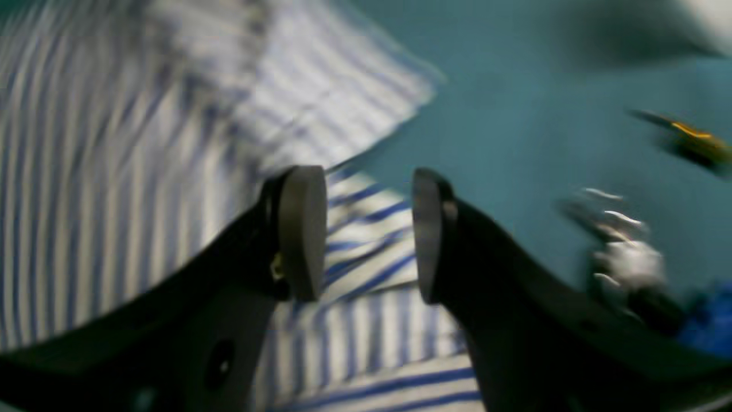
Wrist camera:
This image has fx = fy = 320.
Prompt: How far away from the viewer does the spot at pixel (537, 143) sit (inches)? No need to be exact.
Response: 8

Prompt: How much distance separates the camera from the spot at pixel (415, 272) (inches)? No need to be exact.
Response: 8

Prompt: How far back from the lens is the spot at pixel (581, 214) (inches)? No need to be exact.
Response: 8

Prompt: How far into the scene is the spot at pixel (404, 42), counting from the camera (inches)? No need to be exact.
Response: 9

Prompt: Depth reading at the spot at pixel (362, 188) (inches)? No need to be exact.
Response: 8

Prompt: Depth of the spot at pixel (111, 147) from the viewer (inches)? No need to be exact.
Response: 9

